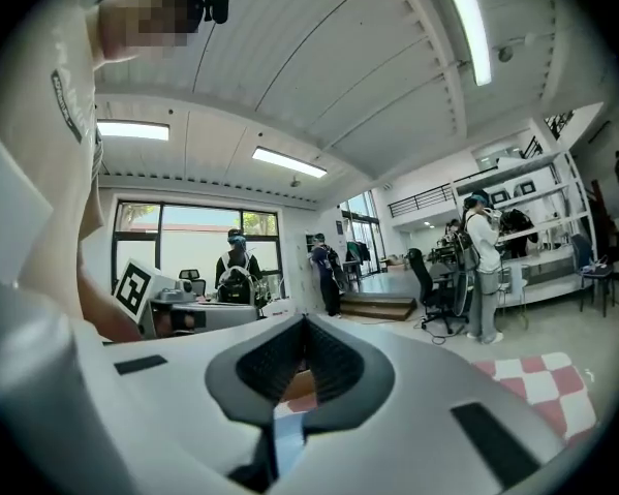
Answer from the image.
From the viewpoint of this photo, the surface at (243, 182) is 2.79 metres away.
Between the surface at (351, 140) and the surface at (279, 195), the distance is 2.09 metres.
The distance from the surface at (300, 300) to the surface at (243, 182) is 2.68 metres.
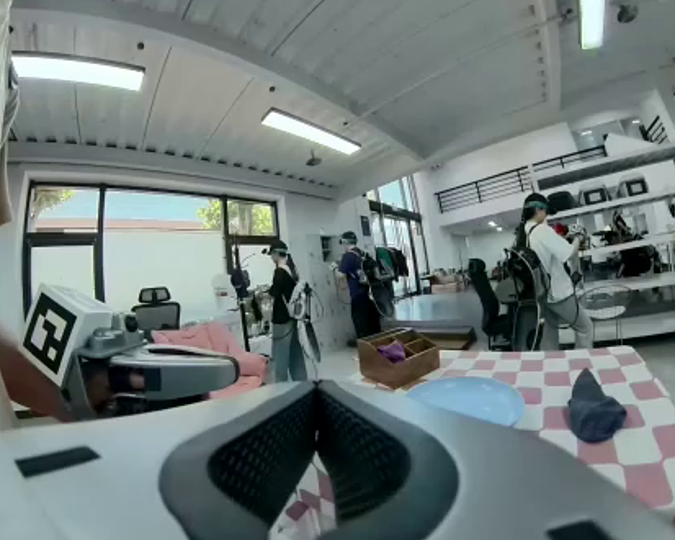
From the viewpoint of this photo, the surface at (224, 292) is 2.75 metres away.
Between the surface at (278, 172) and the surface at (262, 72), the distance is 2.09 metres.
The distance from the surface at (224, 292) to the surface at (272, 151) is 1.91 metres.
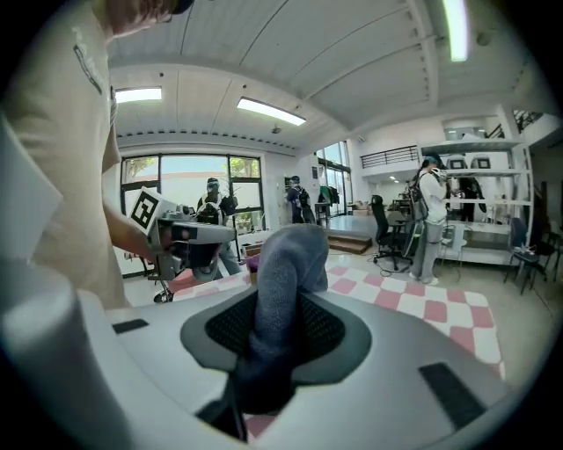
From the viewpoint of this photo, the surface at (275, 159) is 3.52 metres away.
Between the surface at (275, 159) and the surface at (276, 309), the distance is 3.88 metres.
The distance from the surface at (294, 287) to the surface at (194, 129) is 3.36 metres.
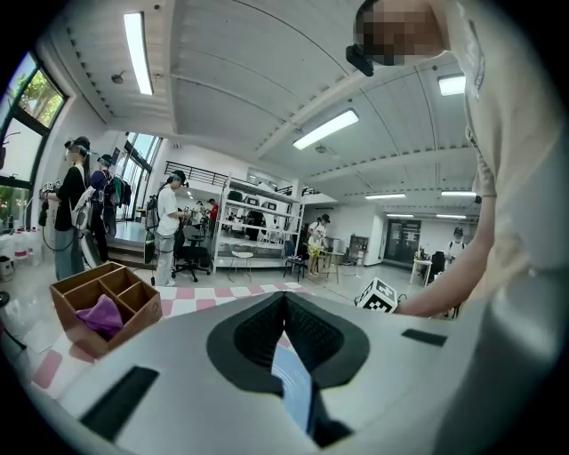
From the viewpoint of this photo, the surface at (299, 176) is 3.97 metres away.
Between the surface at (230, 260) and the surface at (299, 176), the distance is 3.05 metres.
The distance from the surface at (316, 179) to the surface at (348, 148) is 1.58 metres.
